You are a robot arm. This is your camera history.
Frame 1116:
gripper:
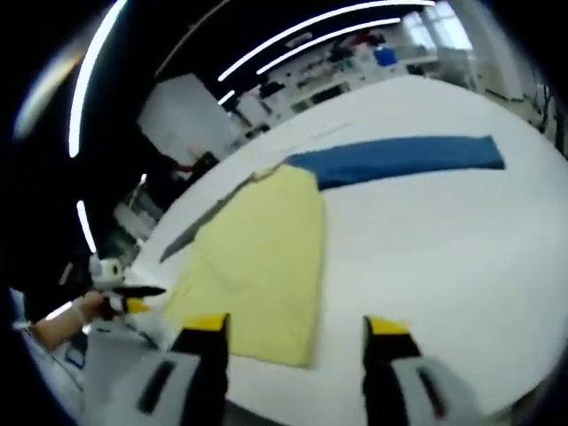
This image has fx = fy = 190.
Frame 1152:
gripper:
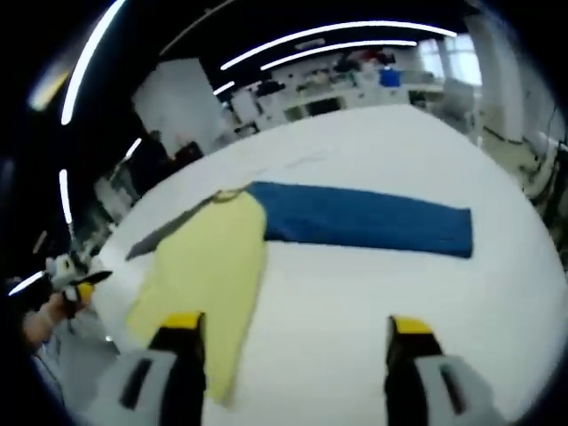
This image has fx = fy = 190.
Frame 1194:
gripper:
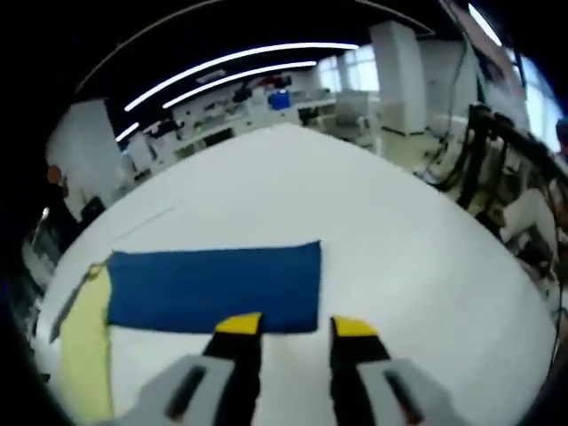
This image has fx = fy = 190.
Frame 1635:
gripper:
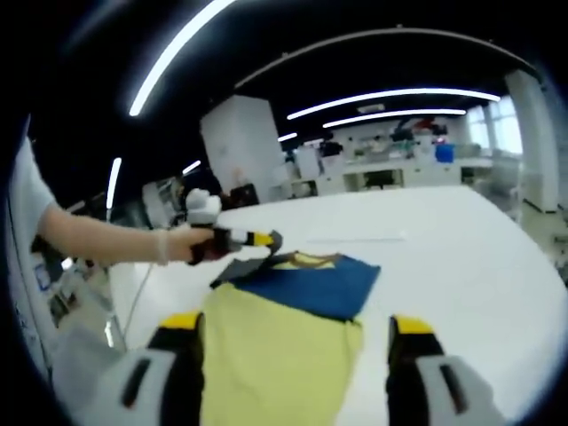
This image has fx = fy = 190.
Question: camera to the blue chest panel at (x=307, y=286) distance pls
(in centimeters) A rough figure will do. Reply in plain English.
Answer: The camera is 35 cm from the blue chest panel at (x=307, y=286).

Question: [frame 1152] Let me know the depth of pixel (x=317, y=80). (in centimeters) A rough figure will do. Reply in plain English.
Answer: It's about 436 cm away.

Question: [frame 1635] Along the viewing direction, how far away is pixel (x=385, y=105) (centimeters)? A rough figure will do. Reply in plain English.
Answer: Estimated at 432 cm.

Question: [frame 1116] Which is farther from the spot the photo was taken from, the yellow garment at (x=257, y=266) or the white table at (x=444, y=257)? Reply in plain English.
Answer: I think the yellow garment.

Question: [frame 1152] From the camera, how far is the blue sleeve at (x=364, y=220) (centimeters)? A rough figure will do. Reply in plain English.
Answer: Depth: 24 cm.

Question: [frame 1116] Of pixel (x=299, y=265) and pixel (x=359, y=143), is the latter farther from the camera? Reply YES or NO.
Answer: YES

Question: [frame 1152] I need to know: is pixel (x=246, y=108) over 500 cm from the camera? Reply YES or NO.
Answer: NO

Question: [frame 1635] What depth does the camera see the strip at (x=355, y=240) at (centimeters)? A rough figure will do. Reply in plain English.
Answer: Its depth is about 49 cm.

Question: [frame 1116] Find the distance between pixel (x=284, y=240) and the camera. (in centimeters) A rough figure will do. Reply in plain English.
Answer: Close to 24 cm.

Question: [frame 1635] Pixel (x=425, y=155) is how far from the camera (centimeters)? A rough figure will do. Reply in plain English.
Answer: The depth is 181 cm.

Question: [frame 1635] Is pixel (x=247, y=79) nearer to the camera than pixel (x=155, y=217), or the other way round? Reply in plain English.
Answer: Pixel (x=247, y=79), I think.

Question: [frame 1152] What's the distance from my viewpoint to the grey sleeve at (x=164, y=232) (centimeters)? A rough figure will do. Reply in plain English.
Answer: Roughly 47 cm.

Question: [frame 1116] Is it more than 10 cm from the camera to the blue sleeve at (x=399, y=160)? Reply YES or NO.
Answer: YES

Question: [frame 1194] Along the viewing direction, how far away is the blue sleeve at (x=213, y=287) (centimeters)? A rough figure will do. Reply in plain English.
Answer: 16 cm from the camera.

